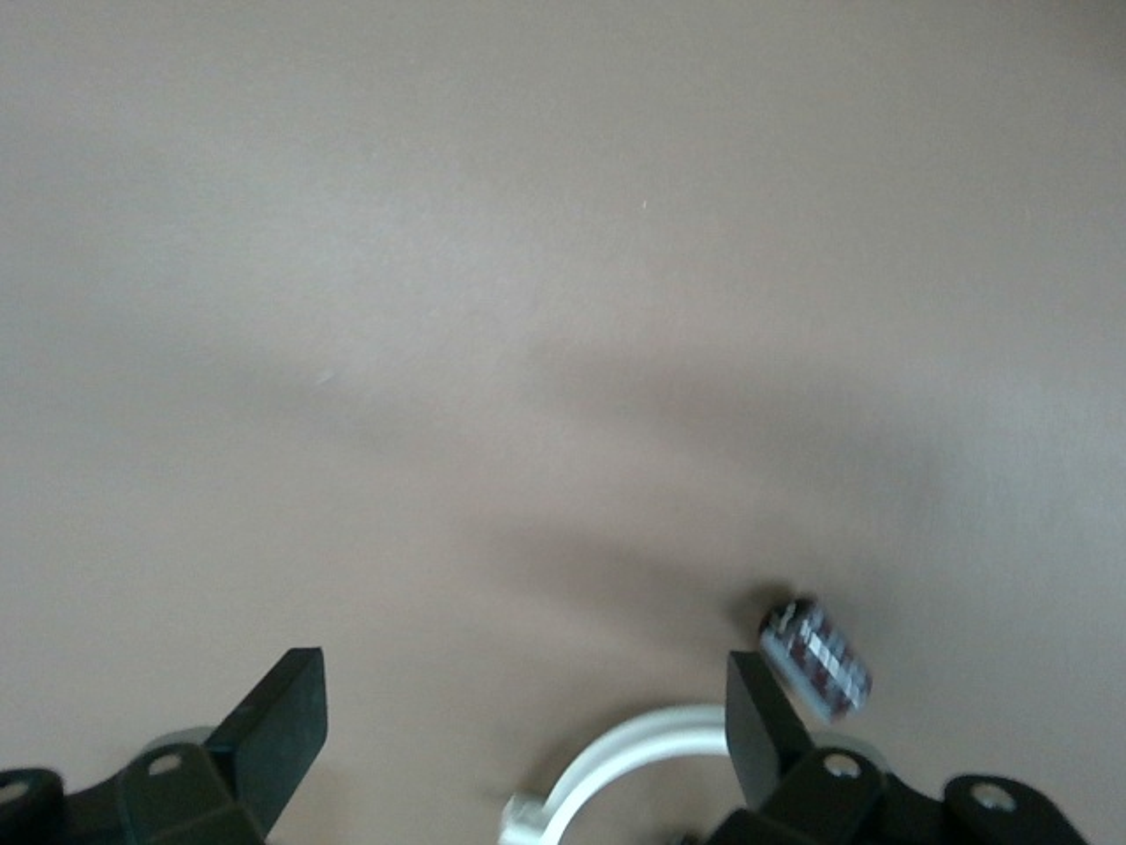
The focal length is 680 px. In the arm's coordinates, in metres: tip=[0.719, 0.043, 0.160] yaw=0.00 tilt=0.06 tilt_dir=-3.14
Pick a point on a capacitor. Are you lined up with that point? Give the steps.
Capacitor: pixel (803, 643)
Spot straight below the gripper: (569, 531)
Error right in the image ~ 0.105 m
Error up in the image ~ -0.046 m
Image right, in the arm's axes = (cos(yaw), sin(yaw)) = (cos(0.00), sin(0.00)) = (1.000, 0.000)
Image up, in the arm's axes = (-sin(yaw), cos(yaw)) = (0.000, 1.000)
Move = error right * image right + error up * image up = 0.105 * (1.000, 0.000) + (-0.046) * (0.000, 1.000) = (0.105, -0.046) m
Target = tip + move = (0.719, 0.043) + (0.105, -0.046) = (0.824, -0.003) m
Distance to move = sqrt(0.105**2 + (-0.046)**2) = 0.115 m
Lined up (within 0.02 m)? 0.115 >= 0.02, so no
